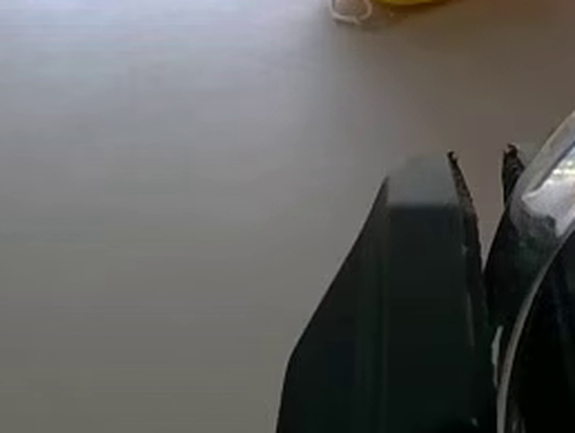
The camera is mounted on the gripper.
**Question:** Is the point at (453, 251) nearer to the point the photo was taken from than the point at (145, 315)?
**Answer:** yes

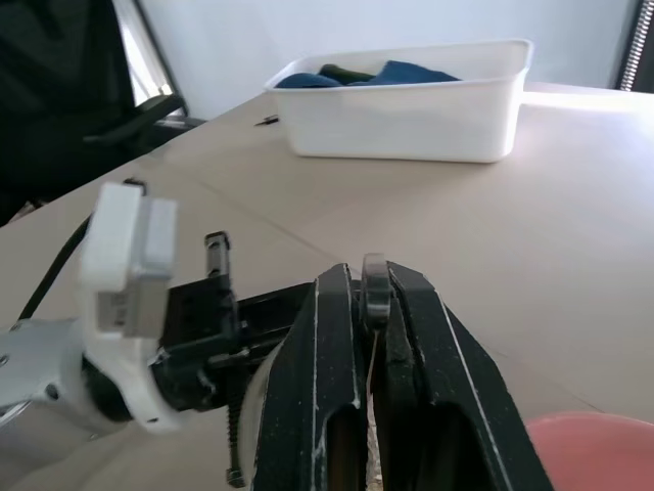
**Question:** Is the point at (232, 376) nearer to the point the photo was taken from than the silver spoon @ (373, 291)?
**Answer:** no

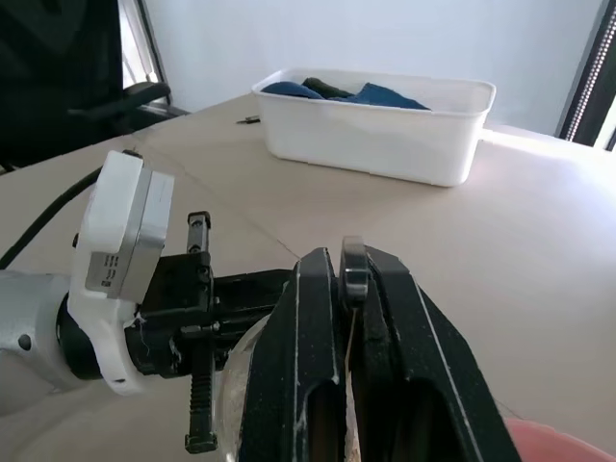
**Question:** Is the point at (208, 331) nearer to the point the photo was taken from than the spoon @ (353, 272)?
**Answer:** no

